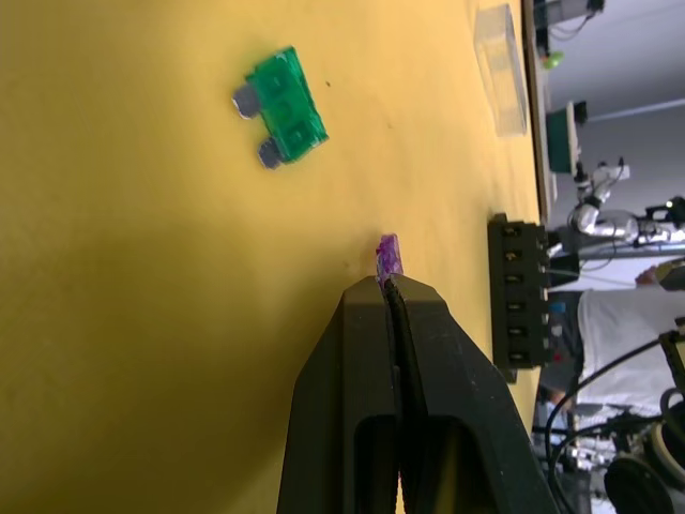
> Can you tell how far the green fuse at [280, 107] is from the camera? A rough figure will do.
3 inches
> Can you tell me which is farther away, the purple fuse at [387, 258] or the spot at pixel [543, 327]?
the spot at pixel [543, 327]
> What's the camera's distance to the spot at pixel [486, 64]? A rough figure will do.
11 inches
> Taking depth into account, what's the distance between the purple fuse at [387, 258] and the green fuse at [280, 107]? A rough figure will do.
2 inches
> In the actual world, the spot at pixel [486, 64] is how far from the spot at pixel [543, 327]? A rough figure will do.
7 inches
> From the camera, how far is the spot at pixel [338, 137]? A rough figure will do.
4 inches
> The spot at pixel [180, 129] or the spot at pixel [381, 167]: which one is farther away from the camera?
the spot at pixel [381, 167]
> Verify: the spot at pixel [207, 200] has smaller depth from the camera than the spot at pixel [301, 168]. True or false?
true
